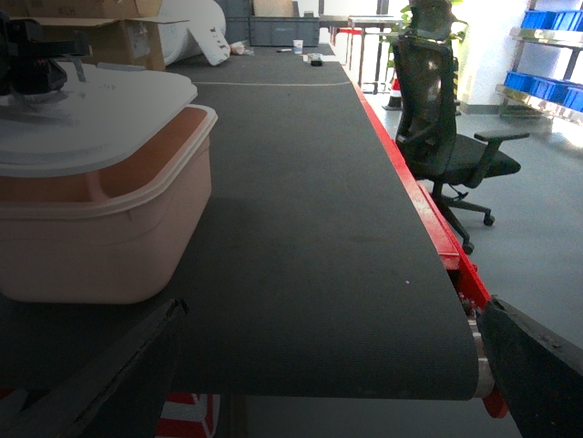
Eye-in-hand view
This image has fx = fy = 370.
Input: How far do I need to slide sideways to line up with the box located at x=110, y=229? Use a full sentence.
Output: Seen from the wrist camera, the box located at x=110, y=229 is offset from the fingertips by 179 mm to the left.
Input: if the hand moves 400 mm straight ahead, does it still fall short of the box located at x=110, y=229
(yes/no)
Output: no
